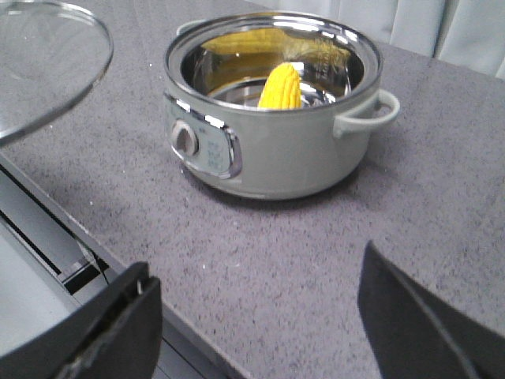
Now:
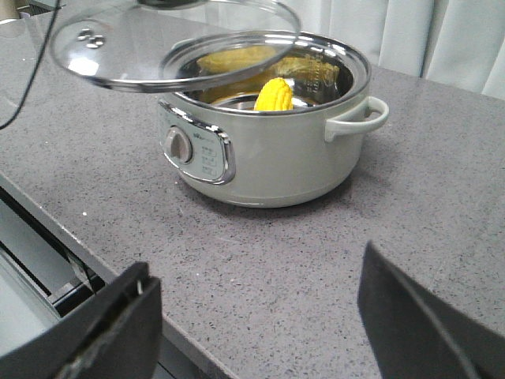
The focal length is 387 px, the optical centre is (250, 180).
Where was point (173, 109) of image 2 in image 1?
[178, 102]
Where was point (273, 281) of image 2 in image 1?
[278, 274]
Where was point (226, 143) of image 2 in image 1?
[232, 139]
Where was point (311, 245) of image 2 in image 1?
[316, 238]
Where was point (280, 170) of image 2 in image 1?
[287, 164]
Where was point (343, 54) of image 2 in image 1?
[355, 41]
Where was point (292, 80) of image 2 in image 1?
[300, 63]
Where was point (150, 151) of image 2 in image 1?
[155, 137]
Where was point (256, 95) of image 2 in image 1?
[263, 79]
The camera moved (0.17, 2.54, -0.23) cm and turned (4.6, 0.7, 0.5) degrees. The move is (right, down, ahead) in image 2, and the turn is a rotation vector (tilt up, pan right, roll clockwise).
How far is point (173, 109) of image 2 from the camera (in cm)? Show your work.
Match in image 1: (178, 102)
Lens distortion: small
With the camera's turn undone = (178, 102) rotated by (-4.6, -0.7, -0.5) degrees = (174, 134)
Shift in y = 134 - 109 = 25 px
Pixels from centre = 134 - 180 = -46 px
Depth = (focal length * move down - pixels from centre * move ahead) / shift = (387 * 2.54 - (-46) * (-0.23)) / 25 = (982.98 - 10.58) / 25 = 972.4 / 25 = 38.9 cm
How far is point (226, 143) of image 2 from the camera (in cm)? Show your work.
Match in image 1: (232, 139)
Lens distortion: small
With the camera's turn undone = (232, 139) rotated by (-4.6, -0.7, -0.5) degrees = (227, 170)
Shift in y = 170 - 143 = 27 px
Pixels from centre = 170 - 180 = -10 px
Depth = (focal length * move down - pixels from centre * move ahead) / shift = (387 * 2.54 - (-10) * (-0.23)) / 27 = (982.98 - 2.3) / 27 = 980.68 / 27 = 36.3 cm
